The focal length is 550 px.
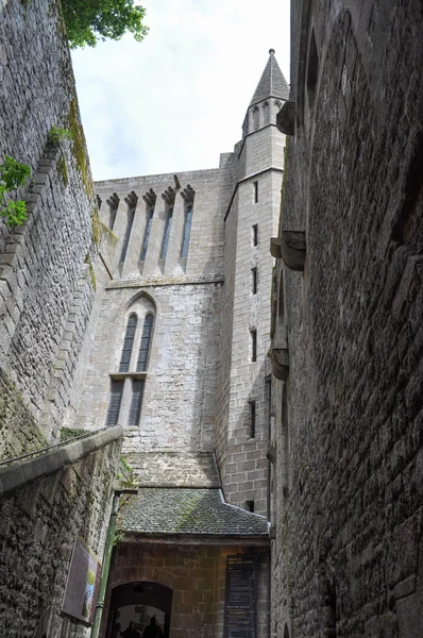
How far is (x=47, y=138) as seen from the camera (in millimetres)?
9211

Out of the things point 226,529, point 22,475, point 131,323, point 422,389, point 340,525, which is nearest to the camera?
point 422,389

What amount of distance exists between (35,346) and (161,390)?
659cm

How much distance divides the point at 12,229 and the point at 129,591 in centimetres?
828

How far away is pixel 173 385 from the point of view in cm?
1538

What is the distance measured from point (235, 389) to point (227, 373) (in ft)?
3.49

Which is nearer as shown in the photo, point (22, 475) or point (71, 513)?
point (22, 475)

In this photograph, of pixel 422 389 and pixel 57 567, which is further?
pixel 57 567

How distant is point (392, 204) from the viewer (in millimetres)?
2406

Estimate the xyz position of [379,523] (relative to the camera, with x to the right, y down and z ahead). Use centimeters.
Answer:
(79, 95, 257)

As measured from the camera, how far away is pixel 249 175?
57.1 ft

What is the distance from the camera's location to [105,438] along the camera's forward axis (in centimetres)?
942

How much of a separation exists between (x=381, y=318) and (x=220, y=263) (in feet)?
51.3

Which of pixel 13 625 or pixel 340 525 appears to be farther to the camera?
pixel 13 625

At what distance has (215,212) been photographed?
19.8m

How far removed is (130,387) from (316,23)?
1230cm

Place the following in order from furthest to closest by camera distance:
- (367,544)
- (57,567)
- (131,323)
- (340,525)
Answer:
(131,323)
(57,567)
(340,525)
(367,544)

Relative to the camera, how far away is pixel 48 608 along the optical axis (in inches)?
253

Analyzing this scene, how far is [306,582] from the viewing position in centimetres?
481

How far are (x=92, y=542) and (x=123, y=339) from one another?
8889mm

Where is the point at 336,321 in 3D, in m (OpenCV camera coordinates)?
(0.84, 0.02, 3.72)

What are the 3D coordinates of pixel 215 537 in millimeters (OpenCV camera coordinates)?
(66, 3888, 9789)

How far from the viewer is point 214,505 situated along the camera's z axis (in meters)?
11.3
